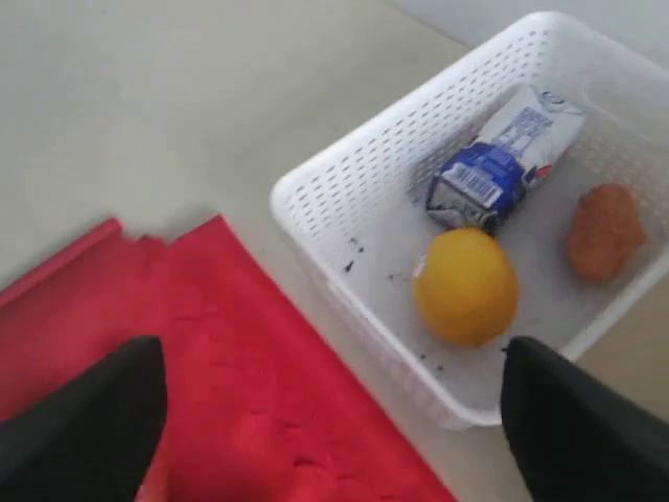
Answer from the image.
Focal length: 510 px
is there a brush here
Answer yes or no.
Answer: No.
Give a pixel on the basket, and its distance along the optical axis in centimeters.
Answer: (345, 187), 29 cm
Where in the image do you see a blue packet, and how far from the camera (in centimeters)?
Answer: (502, 158), 29 cm
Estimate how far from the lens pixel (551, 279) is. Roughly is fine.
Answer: 31 cm.
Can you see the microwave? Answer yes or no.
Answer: No.
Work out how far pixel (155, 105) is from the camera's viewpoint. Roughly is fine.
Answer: 41 cm.
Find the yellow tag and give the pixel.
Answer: No yellow tag in view, so I can't say.
